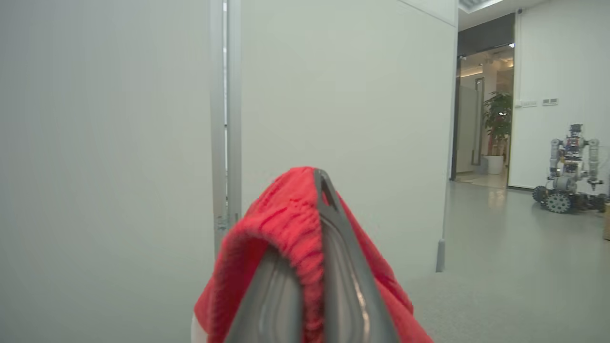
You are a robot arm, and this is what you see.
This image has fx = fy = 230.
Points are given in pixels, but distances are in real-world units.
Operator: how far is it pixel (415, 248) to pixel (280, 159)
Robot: About 76.6 centimetres apart.
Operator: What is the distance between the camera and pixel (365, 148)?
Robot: Around 83.3 centimetres.
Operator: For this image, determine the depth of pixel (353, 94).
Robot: It's roughly 78.3 centimetres from the lens.
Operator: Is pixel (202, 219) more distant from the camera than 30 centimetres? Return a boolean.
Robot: True
